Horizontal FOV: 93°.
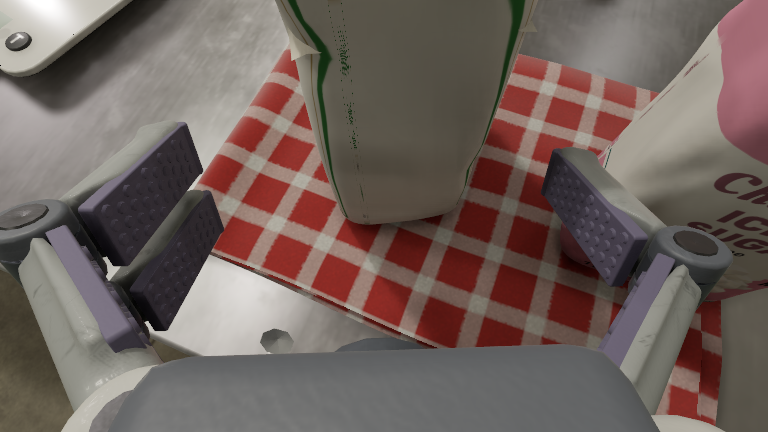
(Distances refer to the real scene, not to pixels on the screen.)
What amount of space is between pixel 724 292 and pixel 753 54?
127 millimetres

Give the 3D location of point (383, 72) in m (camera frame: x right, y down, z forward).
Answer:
(0.000, -0.044, 0.114)

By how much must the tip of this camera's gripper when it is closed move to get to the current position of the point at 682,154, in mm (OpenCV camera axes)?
(108, -7, -1)

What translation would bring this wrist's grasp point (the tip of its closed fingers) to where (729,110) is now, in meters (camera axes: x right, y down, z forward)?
(0.110, -0.018, -0.017)

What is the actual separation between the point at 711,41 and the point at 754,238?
7.5 centimetres

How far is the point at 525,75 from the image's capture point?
0.907ft

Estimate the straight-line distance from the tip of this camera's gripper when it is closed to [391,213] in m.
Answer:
0.08

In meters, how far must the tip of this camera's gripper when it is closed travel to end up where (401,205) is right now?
0.07

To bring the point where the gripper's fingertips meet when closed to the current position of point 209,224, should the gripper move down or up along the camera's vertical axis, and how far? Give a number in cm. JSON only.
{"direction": "down", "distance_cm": 1.8}

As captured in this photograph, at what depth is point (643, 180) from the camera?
150 mm

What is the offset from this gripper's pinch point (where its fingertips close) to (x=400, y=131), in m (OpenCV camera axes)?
(0.009, -0.017, 0.008)

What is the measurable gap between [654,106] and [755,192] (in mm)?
58

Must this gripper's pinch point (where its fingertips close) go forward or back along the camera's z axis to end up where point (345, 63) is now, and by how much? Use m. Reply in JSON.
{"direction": "back", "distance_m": 0.022}

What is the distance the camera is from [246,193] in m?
0.24

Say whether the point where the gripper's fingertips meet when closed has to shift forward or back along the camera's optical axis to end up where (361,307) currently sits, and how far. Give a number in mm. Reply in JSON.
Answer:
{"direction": "forward", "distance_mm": 82}

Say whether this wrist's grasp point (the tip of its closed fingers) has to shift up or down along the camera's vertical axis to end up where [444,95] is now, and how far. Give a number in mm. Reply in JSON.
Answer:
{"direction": "up", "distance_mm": 27}

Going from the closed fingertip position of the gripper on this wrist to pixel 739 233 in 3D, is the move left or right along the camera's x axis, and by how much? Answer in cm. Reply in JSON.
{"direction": "right", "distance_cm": 13.7}

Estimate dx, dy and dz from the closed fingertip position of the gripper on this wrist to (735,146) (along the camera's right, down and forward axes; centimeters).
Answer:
(11.1, -0.7, -1.7)

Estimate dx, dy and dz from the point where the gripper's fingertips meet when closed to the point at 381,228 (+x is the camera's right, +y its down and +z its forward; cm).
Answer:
(0.1, 2.3, 10.4)

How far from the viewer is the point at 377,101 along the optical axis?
0.12 m
